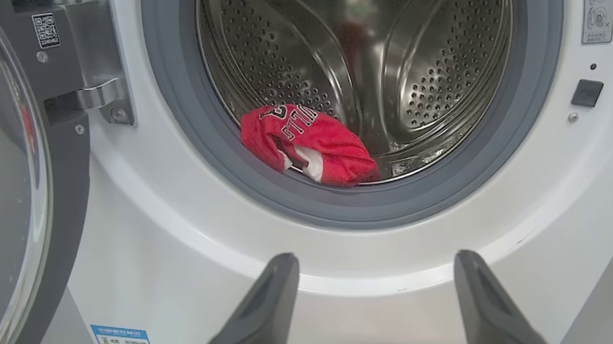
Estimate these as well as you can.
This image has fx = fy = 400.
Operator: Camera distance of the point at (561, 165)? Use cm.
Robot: ~32.8 cm
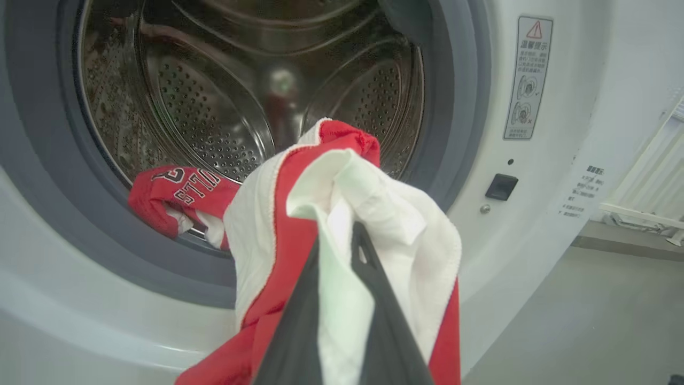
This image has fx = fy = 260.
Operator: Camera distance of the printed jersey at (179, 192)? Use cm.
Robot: ~24.2 cm
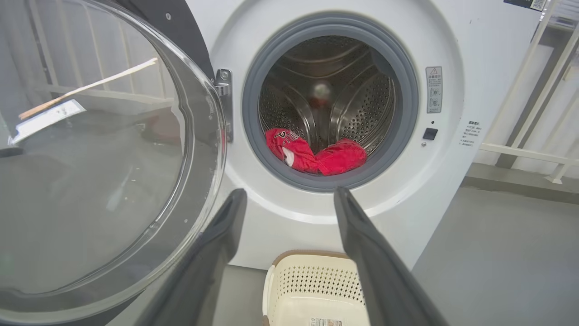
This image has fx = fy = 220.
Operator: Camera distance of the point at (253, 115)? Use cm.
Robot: ~42.6 cm
